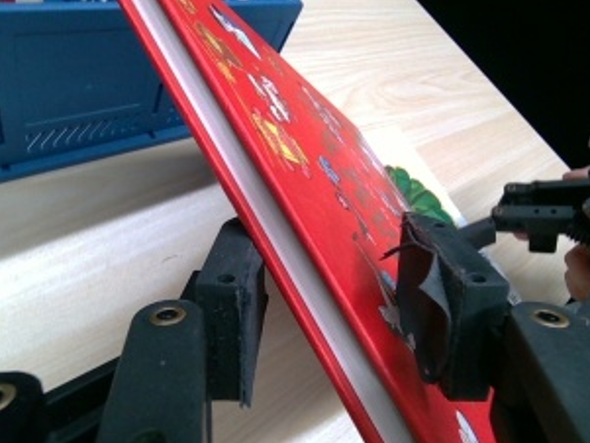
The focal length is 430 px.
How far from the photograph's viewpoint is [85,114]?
22.3cm

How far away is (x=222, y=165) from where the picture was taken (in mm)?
93

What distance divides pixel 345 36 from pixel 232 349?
43.8 cm

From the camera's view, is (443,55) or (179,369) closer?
(179,369)

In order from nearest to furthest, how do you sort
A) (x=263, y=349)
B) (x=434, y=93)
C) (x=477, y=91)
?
(x=263, y=349) → (x=434, y=93) → (x=477, y=91)

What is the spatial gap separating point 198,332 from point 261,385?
0.169 metres

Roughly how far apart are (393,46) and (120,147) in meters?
0.353

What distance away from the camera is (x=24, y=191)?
0.221m

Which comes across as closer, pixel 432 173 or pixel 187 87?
pixel 187 87

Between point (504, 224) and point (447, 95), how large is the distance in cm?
23.6

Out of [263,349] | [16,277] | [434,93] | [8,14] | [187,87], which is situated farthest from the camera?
[434,93]

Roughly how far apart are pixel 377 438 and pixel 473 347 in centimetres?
2.4

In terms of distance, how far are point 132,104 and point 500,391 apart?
229 millimetres

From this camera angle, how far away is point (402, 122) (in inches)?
16.13

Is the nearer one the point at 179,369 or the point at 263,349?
the point at 179,369

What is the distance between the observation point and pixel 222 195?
0.274 m

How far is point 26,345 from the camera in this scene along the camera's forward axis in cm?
18.6

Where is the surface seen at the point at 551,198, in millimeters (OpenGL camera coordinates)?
(174, 15, -286)

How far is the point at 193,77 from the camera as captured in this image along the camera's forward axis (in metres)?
0.100

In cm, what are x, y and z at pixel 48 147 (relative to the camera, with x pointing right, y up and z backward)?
(-13.1, 3.9, -22.6)

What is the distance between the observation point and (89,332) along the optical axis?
0.200 m

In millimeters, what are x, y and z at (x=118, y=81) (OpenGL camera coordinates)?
(-90, 72, -218)

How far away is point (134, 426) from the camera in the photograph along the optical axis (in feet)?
0.161
